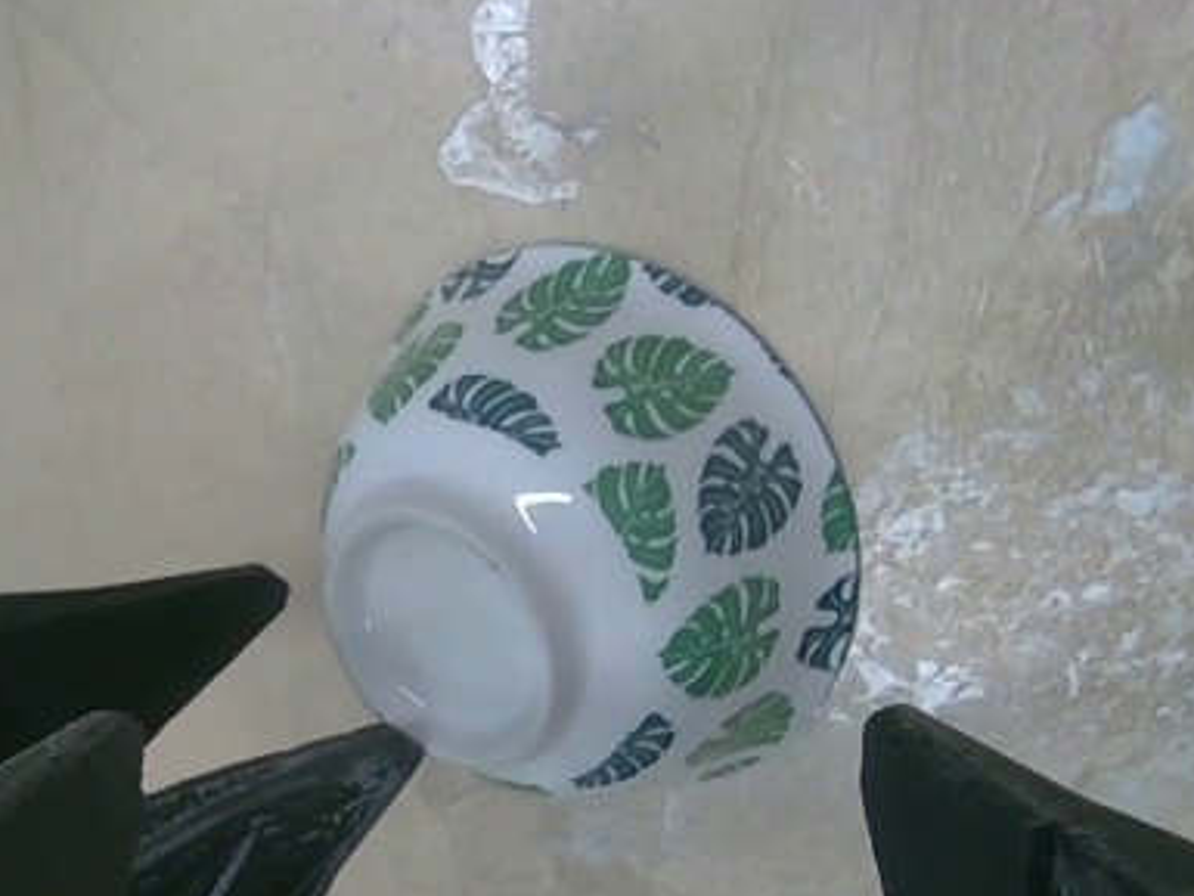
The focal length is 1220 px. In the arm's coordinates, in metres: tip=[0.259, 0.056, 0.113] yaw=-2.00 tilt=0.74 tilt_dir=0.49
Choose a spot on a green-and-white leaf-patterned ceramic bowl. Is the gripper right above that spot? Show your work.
Green-and-white leaf-patterned ceramic bowl: pixel (593, 534)
Spot straight below the gripper: (825, 483)
Offset right in the image: about -0.024 m
Offset up in the image: about -0.002 m
Image right, in the arm's axes = (cos(yaw), sin(yaw)) = (cos(-2.00), sin(-2.00)) = (-0.416, -0.909)
Image up, in the arm's axes = (-sin(yaw), cos(yaw)) = (0.909, -0.416)
Move = offset right * image right + offset up * image up = -0.024 * (-0.416, -0.909) + (-0.002) * (0.909, -0.416) = (0.008, 0.023) m
Goal = tip + move = (0.259, 0.056) + (0.008, 0.023) = (0.267, 0.079) m
Distance to move = sqrt(0.008^2 + 0.023^2) = 0.024 m
Lined up (within 0.02 m)? 0.024 >= 0.02, so no
